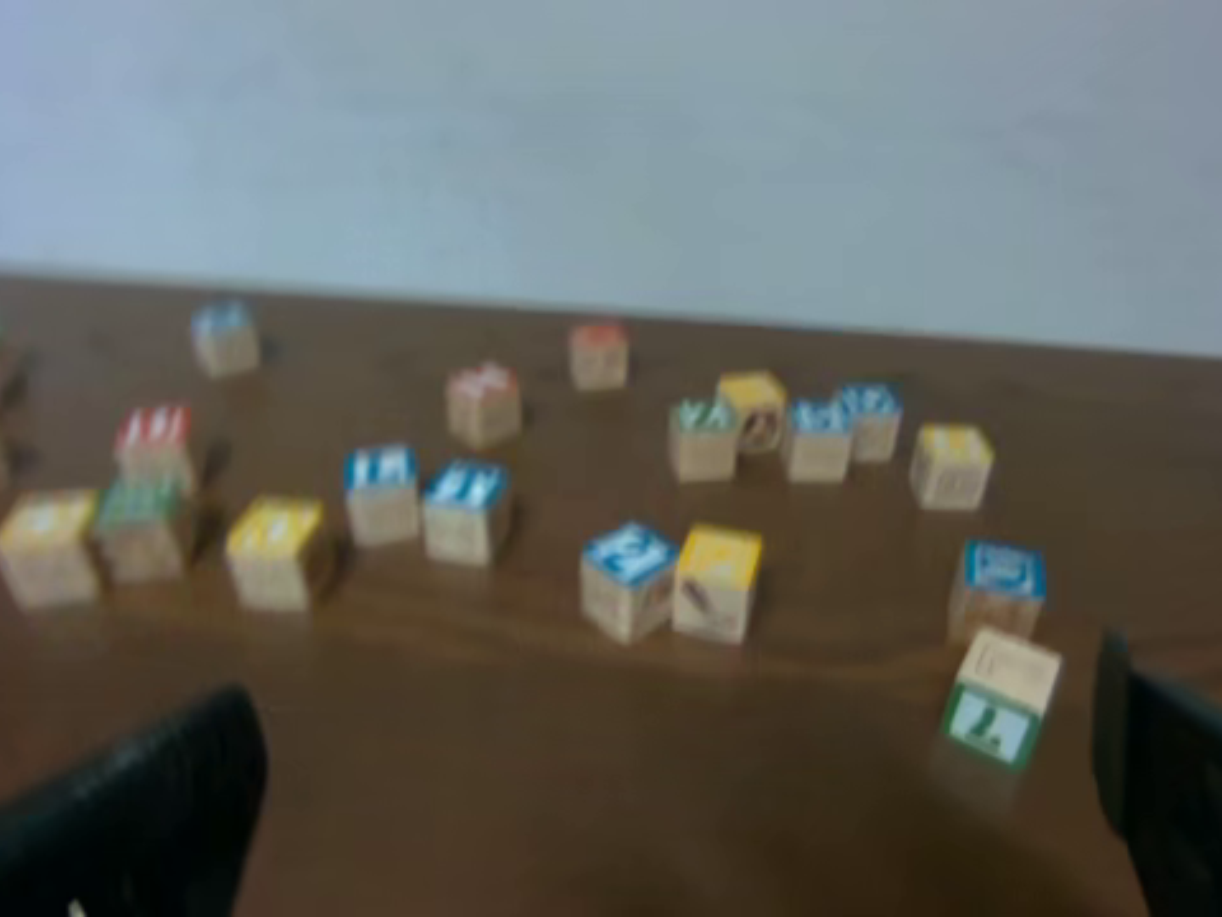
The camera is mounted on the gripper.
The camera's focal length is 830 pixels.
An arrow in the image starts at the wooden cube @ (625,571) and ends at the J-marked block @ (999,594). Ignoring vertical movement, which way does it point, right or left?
right
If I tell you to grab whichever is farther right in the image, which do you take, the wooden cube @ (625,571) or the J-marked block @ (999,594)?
the J-marked block
